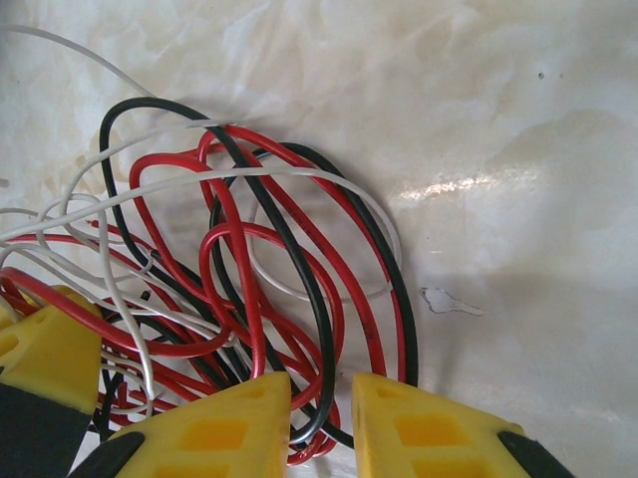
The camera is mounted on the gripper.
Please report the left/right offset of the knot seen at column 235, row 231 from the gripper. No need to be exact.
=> 1 inch left
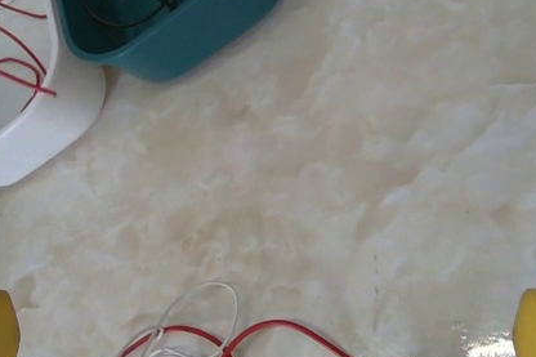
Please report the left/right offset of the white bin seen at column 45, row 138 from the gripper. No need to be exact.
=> 6 inches left
